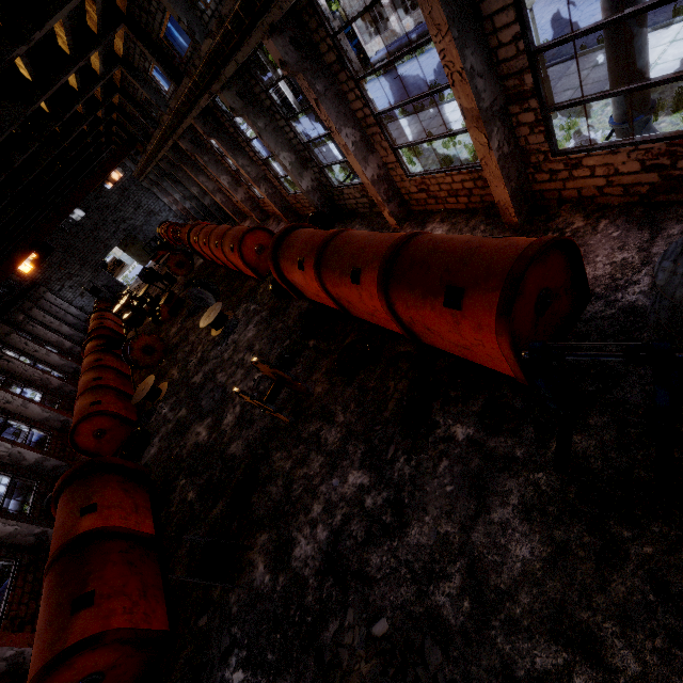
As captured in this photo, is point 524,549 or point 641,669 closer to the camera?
point 641,669

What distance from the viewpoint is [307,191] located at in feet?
47.8

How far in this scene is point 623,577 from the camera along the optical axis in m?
4.25

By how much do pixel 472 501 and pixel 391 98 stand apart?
26.2 meters

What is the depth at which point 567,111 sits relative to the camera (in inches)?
432

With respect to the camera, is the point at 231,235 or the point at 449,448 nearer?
the point at 449,448

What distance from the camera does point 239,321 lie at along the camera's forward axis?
52.3 ft

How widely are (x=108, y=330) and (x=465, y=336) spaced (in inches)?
1153

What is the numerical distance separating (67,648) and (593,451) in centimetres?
1012

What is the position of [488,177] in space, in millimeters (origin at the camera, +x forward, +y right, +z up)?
(7848, 3372, 3764)

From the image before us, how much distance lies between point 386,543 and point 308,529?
1.94 metres

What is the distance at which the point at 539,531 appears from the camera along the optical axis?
4.99m

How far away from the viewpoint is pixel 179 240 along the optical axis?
30719mm

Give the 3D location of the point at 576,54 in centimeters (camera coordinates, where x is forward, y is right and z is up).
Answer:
(1235, 851, 1036)

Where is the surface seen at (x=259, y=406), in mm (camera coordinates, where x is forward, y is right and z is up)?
(8914, -2131, -1685)

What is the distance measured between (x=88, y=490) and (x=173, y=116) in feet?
54.8

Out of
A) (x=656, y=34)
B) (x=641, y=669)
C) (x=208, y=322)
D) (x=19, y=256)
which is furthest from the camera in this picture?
(x=19, y=256)

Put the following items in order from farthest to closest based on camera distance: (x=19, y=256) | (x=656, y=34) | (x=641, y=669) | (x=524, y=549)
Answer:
(x=19, y=256), (x=656, y=34), (x=524, y=549), (x=641, y=669)

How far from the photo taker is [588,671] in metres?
3.99

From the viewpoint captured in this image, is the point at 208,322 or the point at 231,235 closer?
the point at 208,322

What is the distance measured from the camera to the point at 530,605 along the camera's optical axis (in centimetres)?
459

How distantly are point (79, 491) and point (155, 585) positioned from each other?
13.5ft

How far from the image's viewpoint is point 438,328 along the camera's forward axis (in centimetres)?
686
